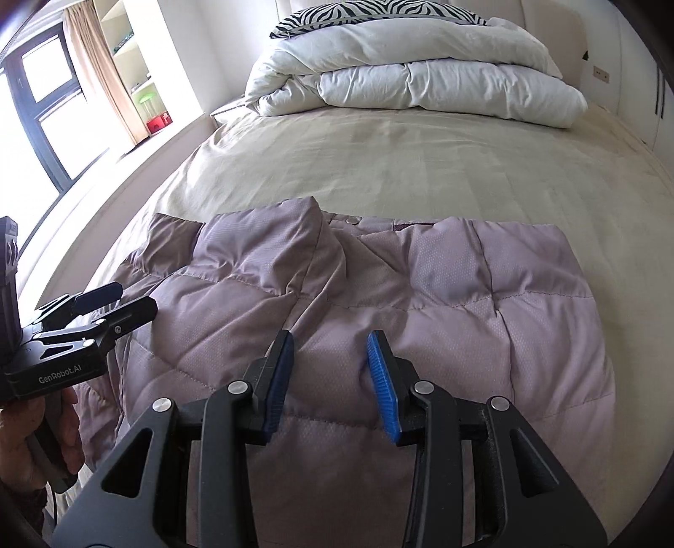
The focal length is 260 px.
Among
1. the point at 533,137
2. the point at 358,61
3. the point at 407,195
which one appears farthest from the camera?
the point at 358,61

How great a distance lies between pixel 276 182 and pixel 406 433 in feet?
1.360

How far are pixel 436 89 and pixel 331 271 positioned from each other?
583 millimetres

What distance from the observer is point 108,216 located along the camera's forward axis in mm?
922

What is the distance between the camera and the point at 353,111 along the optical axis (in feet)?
1.945

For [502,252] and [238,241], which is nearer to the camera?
[502,252]

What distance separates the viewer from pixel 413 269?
0.178 meters

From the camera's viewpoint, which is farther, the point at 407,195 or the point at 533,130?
the point at 533,130

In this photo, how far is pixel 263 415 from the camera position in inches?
2.62

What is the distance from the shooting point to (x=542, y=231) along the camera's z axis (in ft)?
0.526

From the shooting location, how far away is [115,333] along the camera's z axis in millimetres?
125

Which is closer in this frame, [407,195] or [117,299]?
[117,299]

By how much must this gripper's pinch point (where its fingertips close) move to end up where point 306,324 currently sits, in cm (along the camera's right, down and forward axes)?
(-1.3, -0.7, 1.2)

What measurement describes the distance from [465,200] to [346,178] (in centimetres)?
17.7

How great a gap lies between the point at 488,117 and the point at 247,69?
1845 mm

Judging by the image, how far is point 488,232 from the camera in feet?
0.566

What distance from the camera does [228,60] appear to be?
1.435m

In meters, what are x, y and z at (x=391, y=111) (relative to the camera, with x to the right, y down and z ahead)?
(0.162, -0.417, 0.575)

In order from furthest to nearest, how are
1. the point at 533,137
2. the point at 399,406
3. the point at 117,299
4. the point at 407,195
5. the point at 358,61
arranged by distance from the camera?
the point at 358,61 > the point at 533,137 > the point at 407,195 > the point at 117,299 > the point at 399,406

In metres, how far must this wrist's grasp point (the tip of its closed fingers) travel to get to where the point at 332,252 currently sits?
0.068

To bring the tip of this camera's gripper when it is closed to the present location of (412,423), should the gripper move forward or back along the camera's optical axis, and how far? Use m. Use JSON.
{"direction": "back", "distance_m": 0.064}

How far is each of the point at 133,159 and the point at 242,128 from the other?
123.9 centimetres

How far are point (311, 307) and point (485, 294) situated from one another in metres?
0.117

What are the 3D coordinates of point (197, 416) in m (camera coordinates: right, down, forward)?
(-0.041, 0.045, 0.064)

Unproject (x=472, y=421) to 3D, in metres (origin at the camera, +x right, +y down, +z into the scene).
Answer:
(0.044, 0.046, 0.061)

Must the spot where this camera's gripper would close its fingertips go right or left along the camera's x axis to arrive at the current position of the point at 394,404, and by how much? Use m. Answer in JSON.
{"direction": "right", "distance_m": 0.019}

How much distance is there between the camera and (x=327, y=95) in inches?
23.64
